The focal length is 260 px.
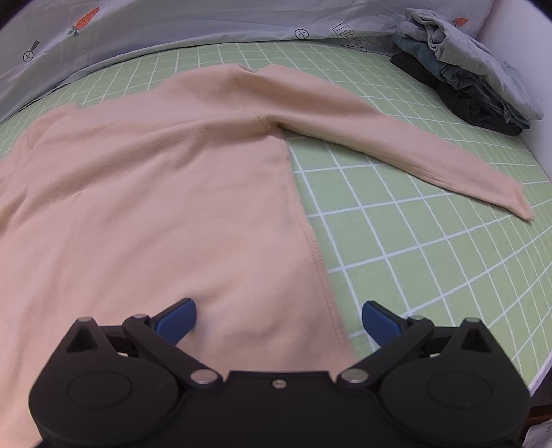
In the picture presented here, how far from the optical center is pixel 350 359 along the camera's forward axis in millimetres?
142

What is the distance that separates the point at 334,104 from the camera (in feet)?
0.811

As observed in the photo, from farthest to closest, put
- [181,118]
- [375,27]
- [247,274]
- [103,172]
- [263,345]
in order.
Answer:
[375,27]
[181,118]
[103,172]
[247,274]
[263,345]

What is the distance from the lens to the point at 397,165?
0.770 ft

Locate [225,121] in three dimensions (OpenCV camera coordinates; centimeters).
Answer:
(-5.1, -10.6, 21.0)

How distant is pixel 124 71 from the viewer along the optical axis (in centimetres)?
31.6

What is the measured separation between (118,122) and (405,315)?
1.085 ft

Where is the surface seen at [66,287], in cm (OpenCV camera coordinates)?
(-15.8, 3.6, 13.7)

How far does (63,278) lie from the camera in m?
0.139

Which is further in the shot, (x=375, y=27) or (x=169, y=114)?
(x=375, y=27)

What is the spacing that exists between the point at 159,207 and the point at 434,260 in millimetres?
226

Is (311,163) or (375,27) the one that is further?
(375,27)

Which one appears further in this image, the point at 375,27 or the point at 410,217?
the point at 375,27

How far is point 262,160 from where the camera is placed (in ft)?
0.714

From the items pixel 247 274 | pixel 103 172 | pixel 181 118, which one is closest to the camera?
pixel 247 274

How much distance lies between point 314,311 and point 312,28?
0.544m

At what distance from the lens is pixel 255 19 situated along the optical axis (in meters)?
0.373

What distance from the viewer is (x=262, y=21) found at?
1.244 feet

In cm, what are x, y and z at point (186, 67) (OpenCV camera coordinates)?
(-15.0, -27.0, 31.8)

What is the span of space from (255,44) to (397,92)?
0.280m

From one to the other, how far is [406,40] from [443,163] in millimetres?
332

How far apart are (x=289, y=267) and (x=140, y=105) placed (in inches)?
10.38

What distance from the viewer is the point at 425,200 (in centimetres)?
22.2
